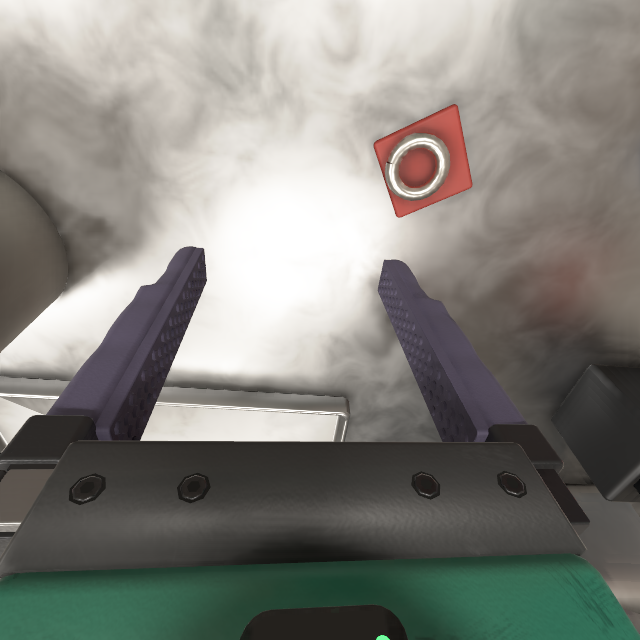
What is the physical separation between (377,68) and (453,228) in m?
0.151

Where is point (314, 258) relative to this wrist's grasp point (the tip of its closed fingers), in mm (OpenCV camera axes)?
(6, -38, 189)

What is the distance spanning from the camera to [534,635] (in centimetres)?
4.2

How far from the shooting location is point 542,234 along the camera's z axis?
344 millimetres

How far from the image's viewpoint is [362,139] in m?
0.294

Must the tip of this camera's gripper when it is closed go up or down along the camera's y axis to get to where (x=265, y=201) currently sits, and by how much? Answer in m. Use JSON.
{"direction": "up", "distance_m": 0.084}

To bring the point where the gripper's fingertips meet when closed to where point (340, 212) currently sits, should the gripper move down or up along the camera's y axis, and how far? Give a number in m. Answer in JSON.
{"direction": "up", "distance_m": 0.076}

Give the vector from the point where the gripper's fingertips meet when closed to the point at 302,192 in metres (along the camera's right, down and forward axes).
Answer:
(-0.004, -0.091, 0.152)

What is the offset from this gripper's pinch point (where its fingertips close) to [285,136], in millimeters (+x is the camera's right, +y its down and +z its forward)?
(-17, -127, 126)

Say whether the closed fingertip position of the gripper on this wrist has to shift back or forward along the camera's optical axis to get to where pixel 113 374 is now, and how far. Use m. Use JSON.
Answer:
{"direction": "back", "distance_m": 0.081}

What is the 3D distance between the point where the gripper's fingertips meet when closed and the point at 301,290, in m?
0.210

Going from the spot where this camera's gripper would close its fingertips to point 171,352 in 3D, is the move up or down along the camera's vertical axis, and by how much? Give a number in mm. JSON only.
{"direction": "down", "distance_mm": 34}

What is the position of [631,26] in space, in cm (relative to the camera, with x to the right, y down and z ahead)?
(22.4, -21.1, 25.6)

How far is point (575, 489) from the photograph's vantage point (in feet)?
1.842

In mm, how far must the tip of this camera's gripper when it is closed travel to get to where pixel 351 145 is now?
183

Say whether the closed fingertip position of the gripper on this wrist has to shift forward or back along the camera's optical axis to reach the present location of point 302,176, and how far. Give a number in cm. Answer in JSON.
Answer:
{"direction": "forward", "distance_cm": 14.4}

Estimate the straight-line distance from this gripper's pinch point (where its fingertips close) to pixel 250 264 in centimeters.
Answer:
20.2

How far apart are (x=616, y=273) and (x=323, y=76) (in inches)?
13.78

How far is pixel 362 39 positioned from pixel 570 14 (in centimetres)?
14.7

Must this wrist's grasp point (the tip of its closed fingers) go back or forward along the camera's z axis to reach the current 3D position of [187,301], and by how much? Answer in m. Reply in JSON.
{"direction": "back", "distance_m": 0.034}
